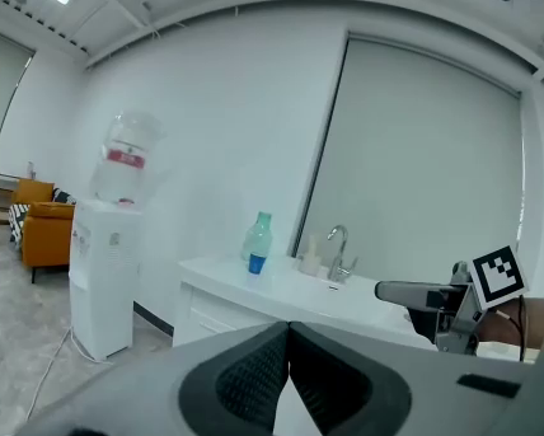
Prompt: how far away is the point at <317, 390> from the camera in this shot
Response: 7.2 cm

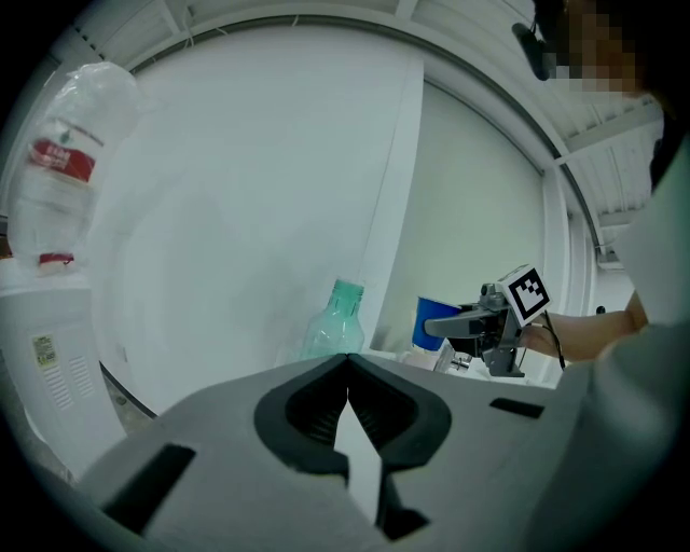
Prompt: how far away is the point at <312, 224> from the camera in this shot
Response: 44.4 cm

